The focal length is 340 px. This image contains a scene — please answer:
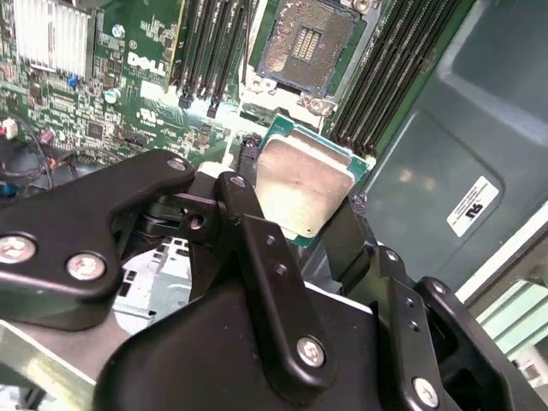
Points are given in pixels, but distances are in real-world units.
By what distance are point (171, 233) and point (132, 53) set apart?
18.2cm

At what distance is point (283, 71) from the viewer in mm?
235

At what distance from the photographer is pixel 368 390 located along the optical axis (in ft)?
0.23

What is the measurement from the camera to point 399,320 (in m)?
0.09

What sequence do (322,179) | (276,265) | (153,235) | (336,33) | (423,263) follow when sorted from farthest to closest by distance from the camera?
(336,33)
(423,263)
(322,179)
(153,235)
(276,265)

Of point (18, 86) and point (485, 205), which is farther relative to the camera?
point (18, 86)

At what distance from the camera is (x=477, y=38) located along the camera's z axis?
8.28 inches

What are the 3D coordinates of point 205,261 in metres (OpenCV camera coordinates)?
(-0.021, 0.018, 0.107)

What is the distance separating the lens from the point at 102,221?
0.240 feet

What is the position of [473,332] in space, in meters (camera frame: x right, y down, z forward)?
(0.060, 0.039, 0.100)

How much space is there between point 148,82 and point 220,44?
0.197 feet

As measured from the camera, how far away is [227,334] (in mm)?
66

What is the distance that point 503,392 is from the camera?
8.4cm

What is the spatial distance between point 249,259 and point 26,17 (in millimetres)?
238

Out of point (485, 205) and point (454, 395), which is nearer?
point (454, 395)

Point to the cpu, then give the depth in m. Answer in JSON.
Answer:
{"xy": [301, 183], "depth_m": 0.147}

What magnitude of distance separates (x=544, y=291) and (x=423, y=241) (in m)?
0.32

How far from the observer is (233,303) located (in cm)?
7.4
